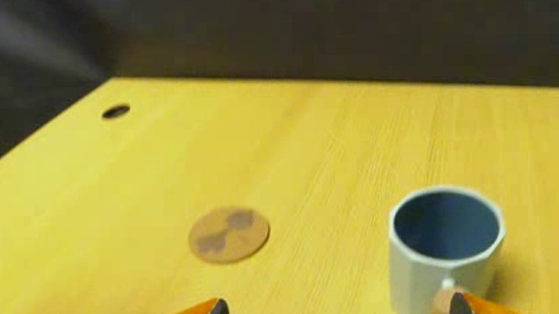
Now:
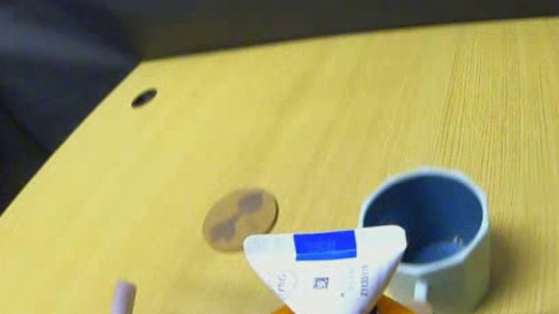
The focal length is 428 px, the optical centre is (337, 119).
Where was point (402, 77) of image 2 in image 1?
[377, 113]
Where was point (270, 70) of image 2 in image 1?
[258, 94]
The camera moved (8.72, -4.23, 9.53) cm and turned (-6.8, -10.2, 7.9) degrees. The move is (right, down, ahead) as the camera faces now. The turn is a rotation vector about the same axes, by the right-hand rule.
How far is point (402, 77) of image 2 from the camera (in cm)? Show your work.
Same point in image 1: (377, 113)
Lens distortion: too large to triangulate
Estimated depth ≈ 54.2 cm
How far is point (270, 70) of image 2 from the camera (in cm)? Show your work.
Same point in image 1: (258, 94)
Lens distortion: too large to triangulate
Estimated depth ≈ 65.3 cm
